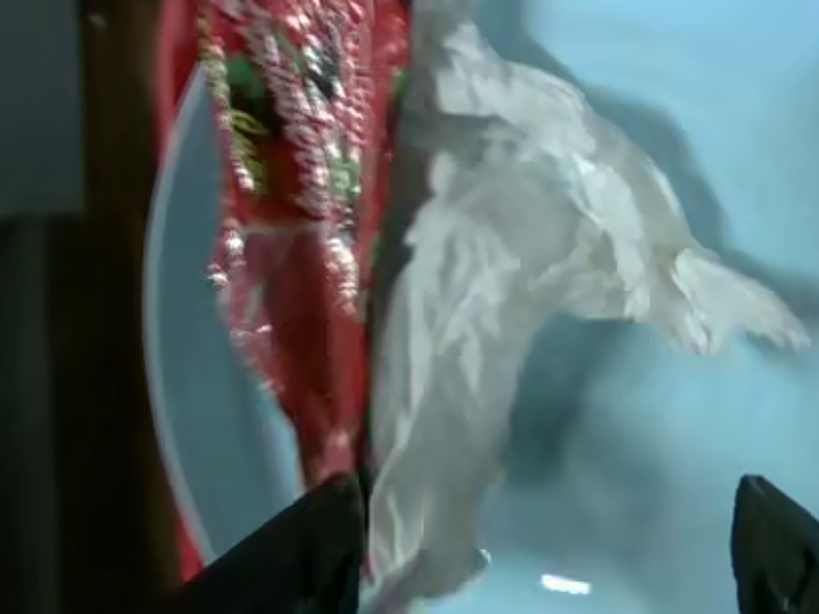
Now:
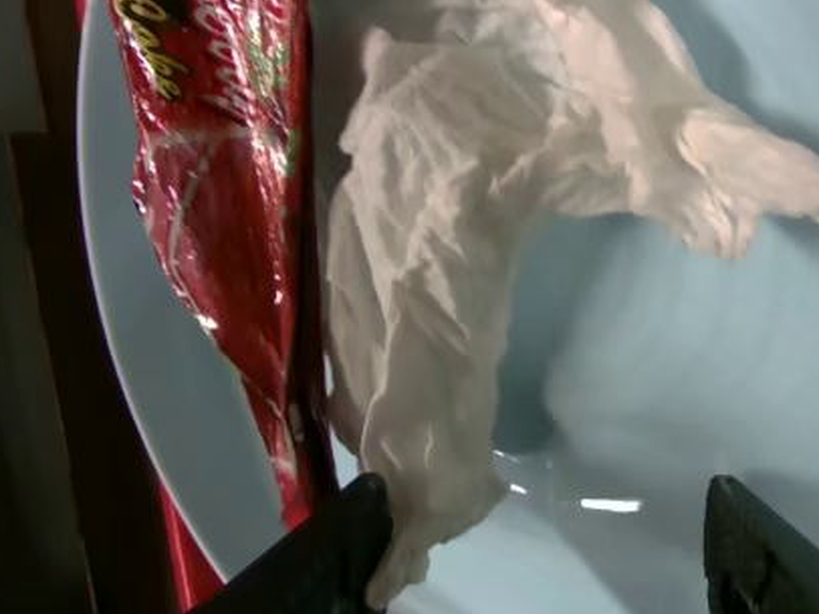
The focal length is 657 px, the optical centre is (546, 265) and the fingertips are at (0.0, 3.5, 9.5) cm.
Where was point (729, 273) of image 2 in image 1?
[703, 374]
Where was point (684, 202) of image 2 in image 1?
[673, 317]
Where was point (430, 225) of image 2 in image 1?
[475, 308]
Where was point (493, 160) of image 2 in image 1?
[529, 265]
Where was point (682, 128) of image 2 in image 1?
[675, 262]
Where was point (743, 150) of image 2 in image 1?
[720, 284]
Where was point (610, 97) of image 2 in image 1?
[624, 234]
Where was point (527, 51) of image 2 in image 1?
[562, 189]
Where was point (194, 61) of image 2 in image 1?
[281, 167]
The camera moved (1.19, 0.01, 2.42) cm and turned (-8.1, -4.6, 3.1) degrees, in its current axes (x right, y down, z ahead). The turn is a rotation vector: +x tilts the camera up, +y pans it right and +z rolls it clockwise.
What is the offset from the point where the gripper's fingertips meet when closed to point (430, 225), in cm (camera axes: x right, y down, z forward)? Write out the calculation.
Match in image 1: (475, 308)
Lens distortion: small
Corrected for the turn = (475, 308) rotated by (8.1, 4.6, -3.1) degrees = (528, 217)
Disparity in x = 528 - 430 = 98 px
Pixels from centre = 528 - 546 = -18 px
Depth = (focal length * move right - pixels from centre * move ahead) / disparity = (657 * 1.19 - (-18) * 2.42) / 98 = (781.83 - (-43.56)) / 98 = 825.39 / 98 = 8.4 cm
Right of the camera = (x - centre x) * depth / focal length = (430 - 546) * 8.4 / 657 = -1.5 cm
Down from the camera = (y - centre y) * depth / focal length = (225 - 265) * 8.4 / 657 = -0.5 cm
Offset = (right, down, depth) - fingertips = (-1.5, -0.5, 8.4) - (0.0, 3.5, 9.5) = (-1.5, -4.0, -1.1) cm
Between the fingers? no
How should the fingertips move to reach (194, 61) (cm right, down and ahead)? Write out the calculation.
Match in image 1: (281, 167)
Lens distortion: small
Corrected for the turn = (281, 167) rotated by (8.1, 4.6, -3.1) degrees = (326, 87)
Disparity in x = 326 - 194 = 132 px
Pixels from centre = 326 - 546 = -220 px
Depth = (focal length * move right - pixels from centre * move ahead) / disparity = (657 * 1.19 - (-220) * 2.42) / 132 = (781.83 - (-532.4)) / 132 = 1314.23 / 132 = 10.0 cm
Right of the camera = (x - centre x) * depth / focal length = (194 - 546) * 10.0 / 657 = -5.4 cm
Down from the camera = (y - centre y) * depth / focal length = (61 - 265) * 10.0 / 657 = -3.1 cm
Offset = (right, down, depth) - fingertips = (-5.4, -3.1, 10.0) - (0.0, 3.5, 9.5) = (-5.4, -6.6, 0.5) cm
Between the fingers? no
